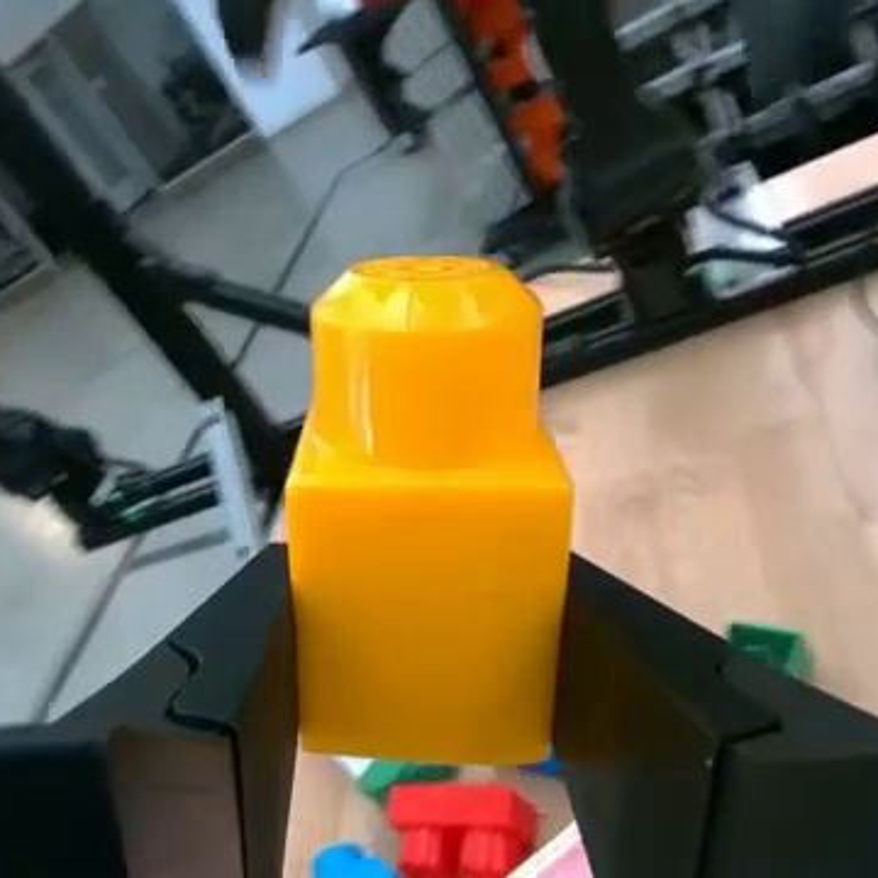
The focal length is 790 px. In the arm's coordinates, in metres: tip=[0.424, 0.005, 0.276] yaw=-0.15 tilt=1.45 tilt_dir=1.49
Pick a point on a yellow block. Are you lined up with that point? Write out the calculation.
Yellow block: pixel (428, 498)
Where the gripper would land if lowered straight down: (421, 577)
Gap right in the image ≈ 0.010 m
Gap up in the image ≈ -0.015 m (measured in the arm's xy plane; from this camera angle, the point appears above the landing spot)
Image right, in the arm's axes = (cos(yaw), sin(yaw)) = (cos(-0.15), sin(-0.15)) = (0.989, -0.149)
Image up, in the arm's axes = (-sin(yaw), cos(yaw)) = (0.149, 0.989)
Move = gap right * image right + gap up * image up = 0.010 * (0.989, -0.149) + (-0.015) * (0.149, 0.989) = (0.008, -0.016) m
Target = tip + move = (0.424, 0.005) + (0.008, -0.016) = (0.432, -0.011) m
Distance to move = sqrt(0.008^2 + (-0.016)^2) = 0.018 m
Lined up (within 0.02 m)? 0.018 < 0.02, so yes
